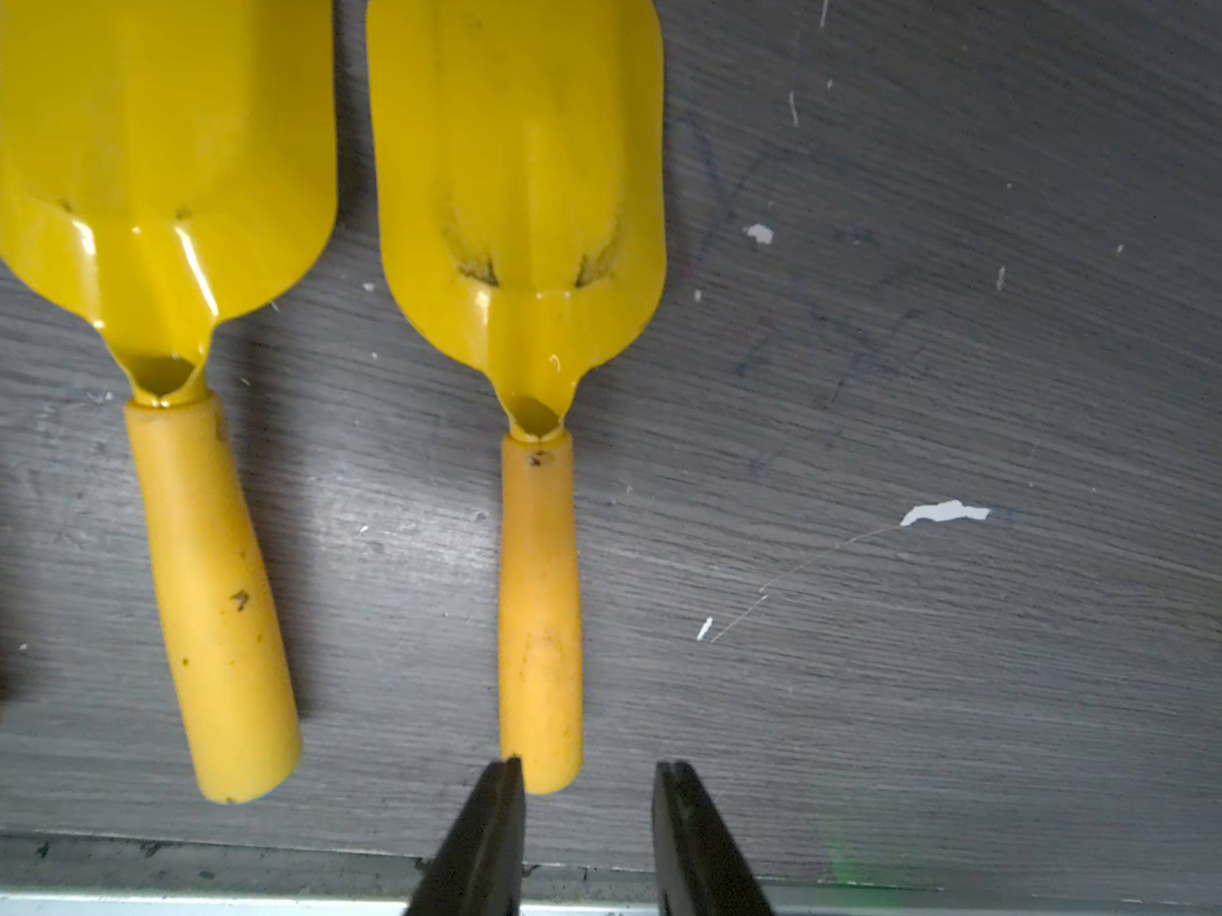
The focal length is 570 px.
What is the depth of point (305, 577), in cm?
15.8
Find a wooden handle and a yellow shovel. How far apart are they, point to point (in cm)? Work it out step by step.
Wooden handle: pixel (221, 631), depth: about 12.8 cm
Yellow shovel: pixel (514, 47), depth: about 11.0 cm
Offset in the image plane: about 13.0 cm
Depth offset = 12.8 - 11.0 = 1.8 cm
Straight-line distance = sqrt(offset in the image plane^2 + depth offset^2) = sqrt(13.0^2 + 1.8^2) = 13.1 cm
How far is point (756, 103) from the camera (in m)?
0.144
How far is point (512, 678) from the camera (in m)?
0.148
